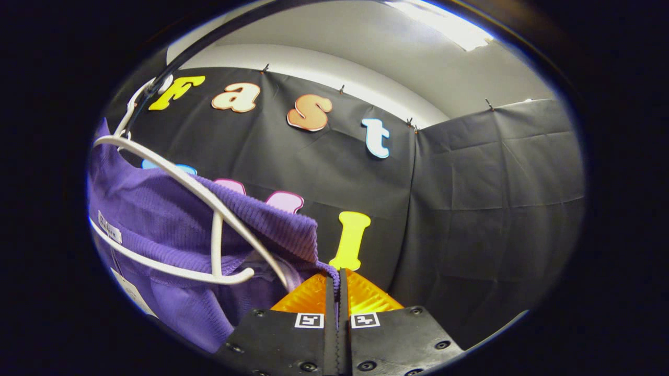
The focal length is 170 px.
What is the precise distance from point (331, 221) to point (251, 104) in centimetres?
69.0

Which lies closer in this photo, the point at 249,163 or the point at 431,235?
the point at 249,163

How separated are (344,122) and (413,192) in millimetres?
595

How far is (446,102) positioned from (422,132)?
1.501 metres

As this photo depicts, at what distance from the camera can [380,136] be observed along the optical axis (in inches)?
33.61

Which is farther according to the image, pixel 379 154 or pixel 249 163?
pixel 379 154

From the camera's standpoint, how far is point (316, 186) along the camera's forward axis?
25.56 inches

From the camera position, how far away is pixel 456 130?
78.5 centimetres

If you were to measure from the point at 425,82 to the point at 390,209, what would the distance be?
2.055m

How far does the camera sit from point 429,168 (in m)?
0.888

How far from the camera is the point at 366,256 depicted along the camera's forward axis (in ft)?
2.229

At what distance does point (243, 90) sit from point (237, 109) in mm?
158

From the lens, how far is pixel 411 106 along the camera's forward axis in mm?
1498

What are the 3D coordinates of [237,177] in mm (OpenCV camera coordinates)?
(-358, -61, 530)

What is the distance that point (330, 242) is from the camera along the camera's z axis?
2.048 feet

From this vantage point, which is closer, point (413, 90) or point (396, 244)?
point (396, 244)

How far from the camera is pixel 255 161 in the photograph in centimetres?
56.9

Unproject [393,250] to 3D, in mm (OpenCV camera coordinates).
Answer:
(289, 332, 750)

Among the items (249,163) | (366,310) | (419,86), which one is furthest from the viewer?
(419,86)

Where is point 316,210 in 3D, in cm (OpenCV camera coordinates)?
(-7.3, 7.8, 62.8)

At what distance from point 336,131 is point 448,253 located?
85.9 cm

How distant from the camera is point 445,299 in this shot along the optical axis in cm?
50.7

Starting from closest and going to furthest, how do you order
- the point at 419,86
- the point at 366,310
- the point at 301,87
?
the point at 366,310 < the point at 301,87 < the point at 419,86
